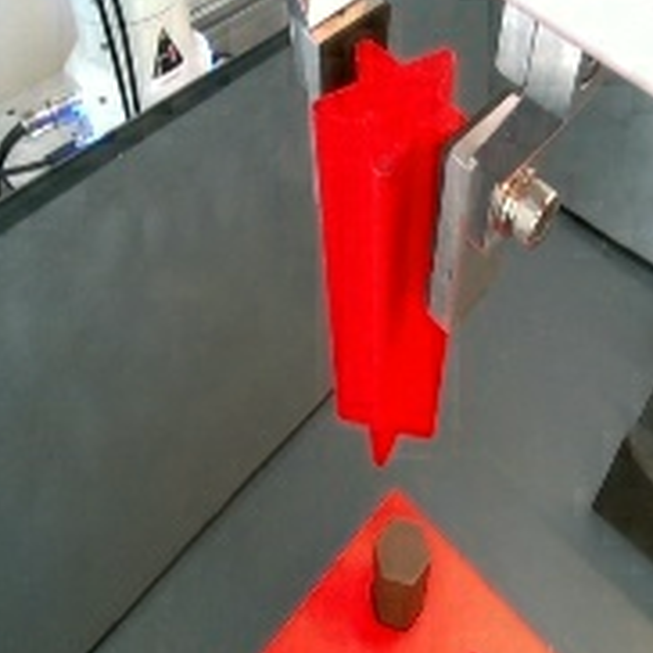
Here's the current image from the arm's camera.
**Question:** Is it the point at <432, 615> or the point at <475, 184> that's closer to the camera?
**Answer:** The point at <475, 184>

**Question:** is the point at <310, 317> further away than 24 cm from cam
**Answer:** Yes

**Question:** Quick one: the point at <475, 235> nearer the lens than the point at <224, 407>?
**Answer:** Yes

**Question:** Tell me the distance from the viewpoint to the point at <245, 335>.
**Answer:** About 46.1 cm

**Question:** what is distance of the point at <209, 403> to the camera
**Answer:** About 44.4 cm

